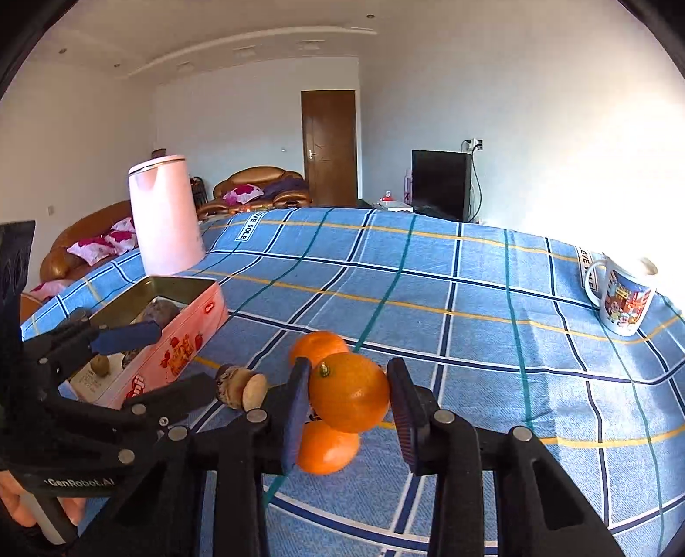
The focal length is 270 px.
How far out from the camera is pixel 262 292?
341 mm

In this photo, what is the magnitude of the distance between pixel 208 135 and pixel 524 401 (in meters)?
4.71

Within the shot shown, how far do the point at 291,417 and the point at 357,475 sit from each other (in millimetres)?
96

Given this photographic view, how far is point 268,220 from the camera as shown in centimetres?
50.4

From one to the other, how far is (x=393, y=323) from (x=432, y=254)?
0.516 ft

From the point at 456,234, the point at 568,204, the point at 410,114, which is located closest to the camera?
the point at 456,234

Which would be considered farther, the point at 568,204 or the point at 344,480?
the point at 568,204

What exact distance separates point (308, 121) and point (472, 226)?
4282 millimetres

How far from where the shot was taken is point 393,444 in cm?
14.9

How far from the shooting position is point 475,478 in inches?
1.73

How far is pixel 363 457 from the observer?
0.14 m

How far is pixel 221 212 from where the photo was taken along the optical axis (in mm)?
3162

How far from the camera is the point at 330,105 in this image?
3740 mm

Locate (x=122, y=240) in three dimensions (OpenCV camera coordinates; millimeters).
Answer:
(-2126, -408, 1921)

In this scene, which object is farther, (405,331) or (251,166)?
(251,166)

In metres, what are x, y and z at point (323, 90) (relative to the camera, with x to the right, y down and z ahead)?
(-0.322, -3.088, 3.598)

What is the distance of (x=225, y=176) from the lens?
12.587 feet

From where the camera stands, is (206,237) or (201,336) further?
(206,237)

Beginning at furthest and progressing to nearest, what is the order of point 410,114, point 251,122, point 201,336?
point 251,122, point 410,114, point 201,336

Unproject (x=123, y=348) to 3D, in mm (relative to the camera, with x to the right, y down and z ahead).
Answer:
(-154, 45, 136)

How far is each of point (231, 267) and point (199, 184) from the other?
4.05 meters

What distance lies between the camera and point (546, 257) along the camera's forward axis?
0.32 m

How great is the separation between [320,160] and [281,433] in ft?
14.89
